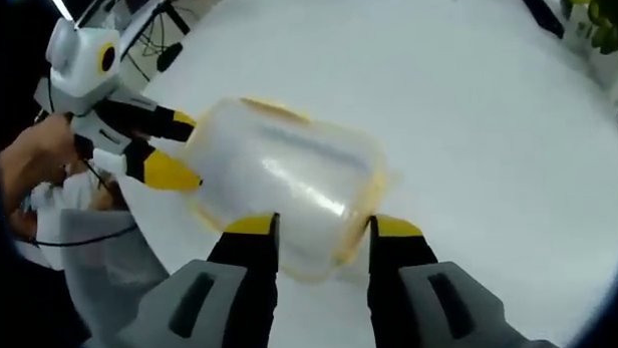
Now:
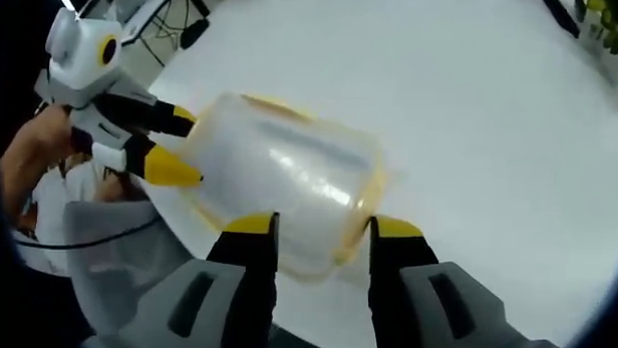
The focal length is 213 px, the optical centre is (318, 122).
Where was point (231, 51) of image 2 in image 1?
[193, 78]
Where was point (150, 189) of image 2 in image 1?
[130, 200]
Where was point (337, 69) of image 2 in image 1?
[268, 99]
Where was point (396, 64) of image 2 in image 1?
[322, 92]
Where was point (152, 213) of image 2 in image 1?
[131, 222]
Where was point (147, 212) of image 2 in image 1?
[129, 220]
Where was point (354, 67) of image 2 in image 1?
[282, 96]
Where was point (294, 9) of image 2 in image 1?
[248, 34]
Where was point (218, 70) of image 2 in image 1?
[181, 96]
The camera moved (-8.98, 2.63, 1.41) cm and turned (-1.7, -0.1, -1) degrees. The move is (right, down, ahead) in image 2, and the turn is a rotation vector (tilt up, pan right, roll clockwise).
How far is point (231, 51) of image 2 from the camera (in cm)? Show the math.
Match in image 1: (193, 78)
Lens distortion: too large to triangulate
Depth ≈ 35.8 cm
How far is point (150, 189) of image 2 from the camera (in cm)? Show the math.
Match in image 1: (130, 200)
Lens distortion: too large to triangulate
Depth ≈ 26.5 cm
